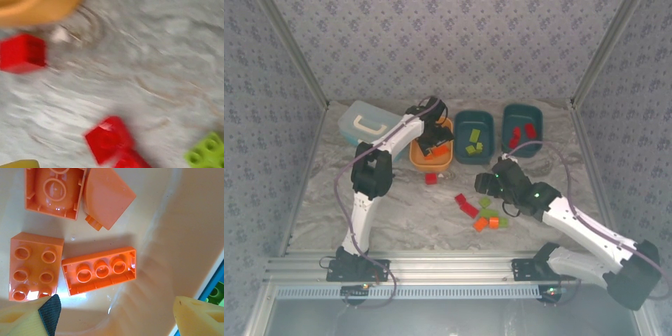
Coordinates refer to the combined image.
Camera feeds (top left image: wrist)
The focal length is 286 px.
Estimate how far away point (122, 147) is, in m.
0.237
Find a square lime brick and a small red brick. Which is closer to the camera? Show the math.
Square lime brick: at (212, 158), depth ≈ 21.2 cm
Small red brick: at (108, 138), depth ≈ 24.3 cm
Comparison: 21.2 < 24.3
Closer to the camera: square lime brick
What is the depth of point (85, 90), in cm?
28.7
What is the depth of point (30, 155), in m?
0.295
